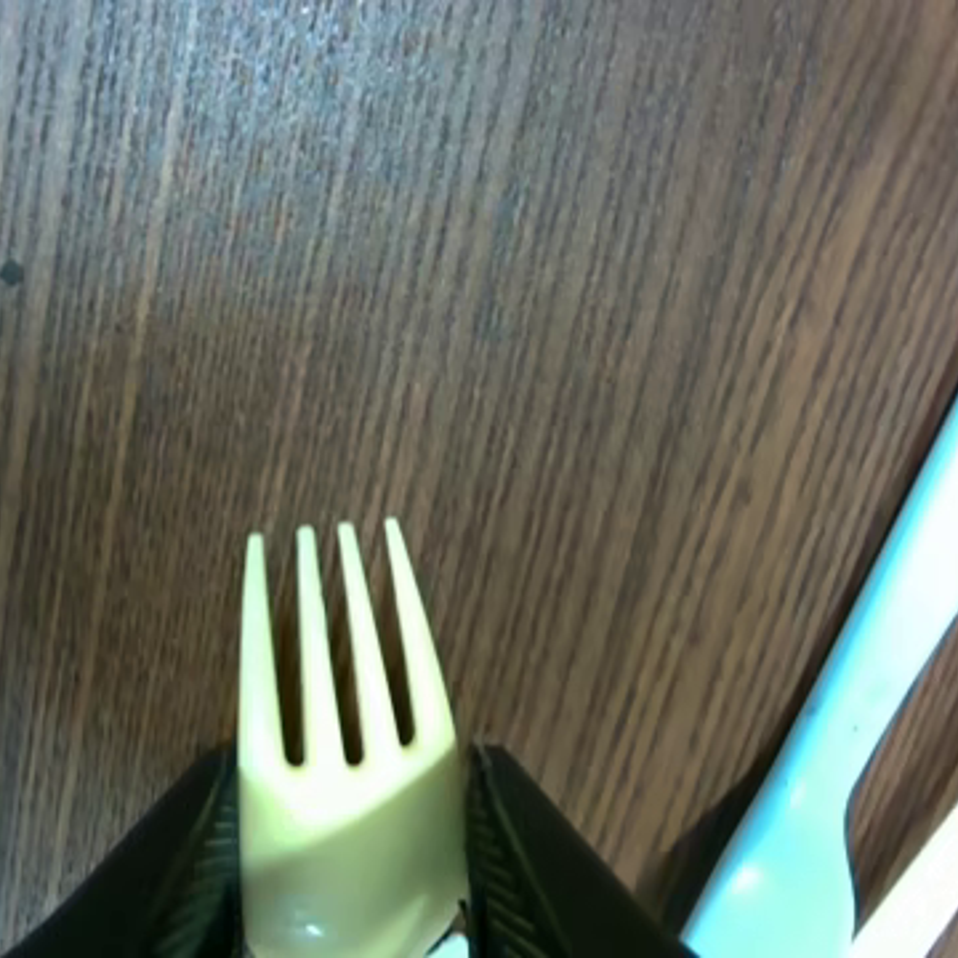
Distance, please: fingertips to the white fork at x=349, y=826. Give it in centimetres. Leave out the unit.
1
